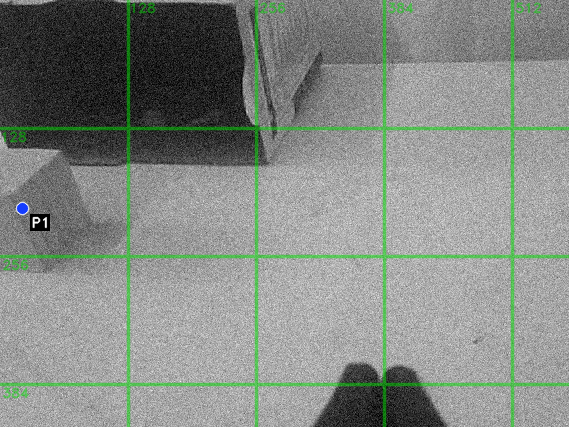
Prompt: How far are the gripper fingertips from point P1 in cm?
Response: Something like 36.5 cm.

